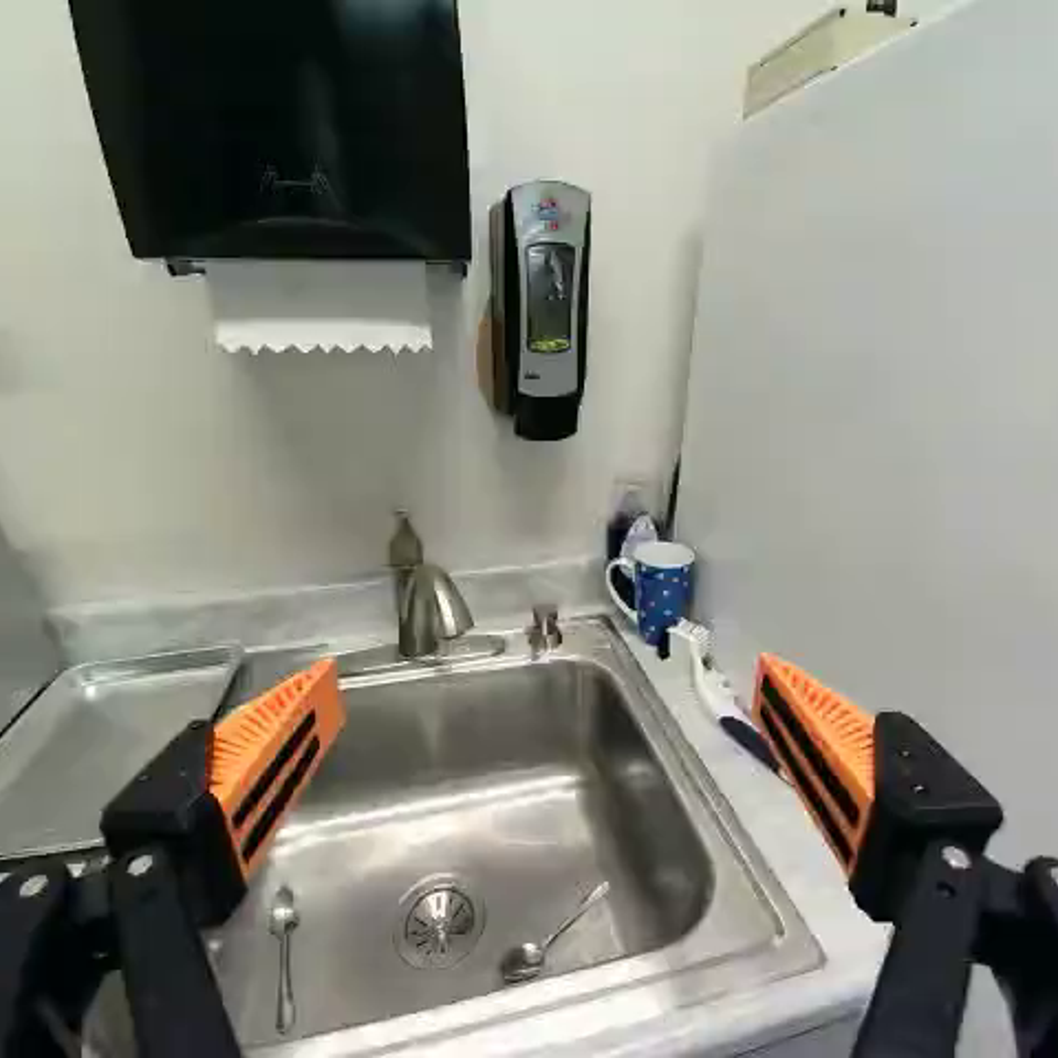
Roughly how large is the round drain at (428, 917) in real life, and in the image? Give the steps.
Actual span ≈ 10.1 cm
Endpoints: (406, 894), (466, 955)
Apparent span = sqrt((466 - 406)^2 + (955 - 894)^2) = 86 px
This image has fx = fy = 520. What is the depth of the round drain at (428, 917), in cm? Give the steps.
Distance = focal length * actual span / apparent span = 520 * 10.1 / 86 = 61.1 cm
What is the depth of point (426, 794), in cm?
73.9
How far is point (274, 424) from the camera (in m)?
0.682
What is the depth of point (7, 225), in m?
0.538
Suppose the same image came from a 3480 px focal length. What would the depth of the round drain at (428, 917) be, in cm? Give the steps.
Distance = focal length * actual span / apparent span = 3480 * 10.1 / 86 = 408.7 cm
